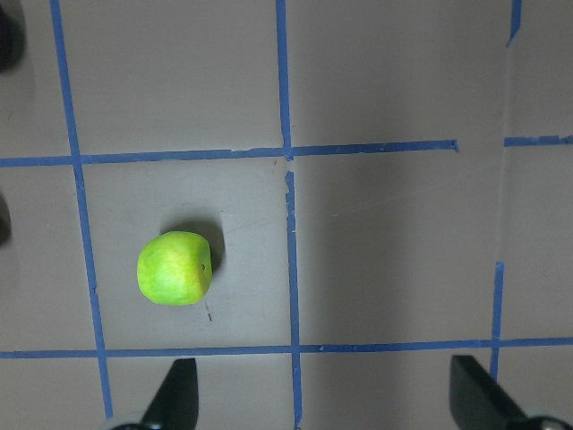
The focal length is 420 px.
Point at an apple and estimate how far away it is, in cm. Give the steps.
Position in the image: (174, 263)
Opposite edges: (174, 231), (174, 305)
Apparent size = 305 - 231 = 74 px
Real size ~ 7.5 cm
Depth = focal length * real size / apparent size = 420 * 7.5 / 74 = 42.6 cm
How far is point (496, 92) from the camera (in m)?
0.442
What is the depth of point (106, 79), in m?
0.448
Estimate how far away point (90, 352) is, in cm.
51.3
